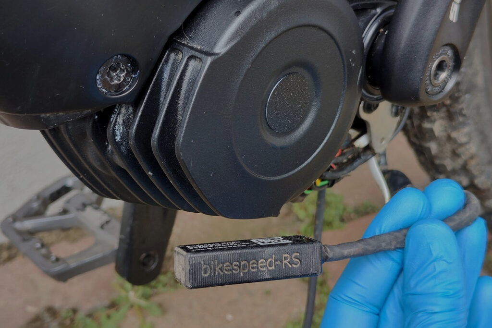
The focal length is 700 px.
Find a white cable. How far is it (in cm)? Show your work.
Pixel: (379, 178)
Endpoints: (371, 157), (388, 200)
Size in pixels = √((388 − 371)² + (200 − 157)²) = 46 px
Real size ≈ 2.7 cm
Distance = focal length × real size / size in pixels = 700 × 2.7 / 46 = 41.1 cm
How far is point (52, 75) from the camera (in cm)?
23.7
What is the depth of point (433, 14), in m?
0.29
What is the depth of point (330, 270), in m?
0.50
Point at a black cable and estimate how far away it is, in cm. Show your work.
Pixel: (398, 235)
Endpoints: (323, 259), (479, 210)
Size in pixels = √((479 − 323)² + (259 − 210)²) = 164 px
Real size ≈ 7.0 cm
Distance = focal length × real size / size in pixels = 700 × 7.0 / 164 = 29.9 cm
